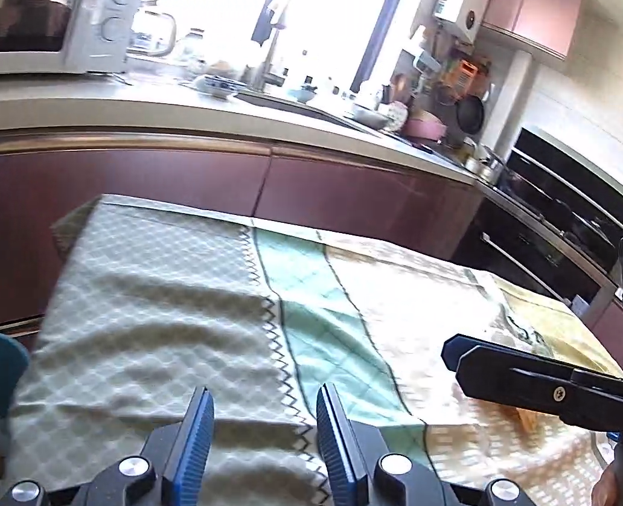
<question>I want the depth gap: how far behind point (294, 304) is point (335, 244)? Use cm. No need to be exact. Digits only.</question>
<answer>15</answer>
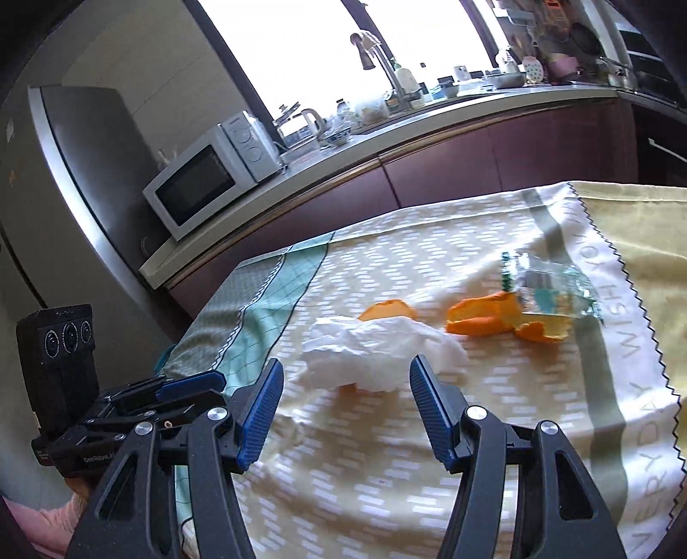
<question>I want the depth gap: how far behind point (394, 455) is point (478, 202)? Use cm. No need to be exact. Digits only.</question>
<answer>15</answer>
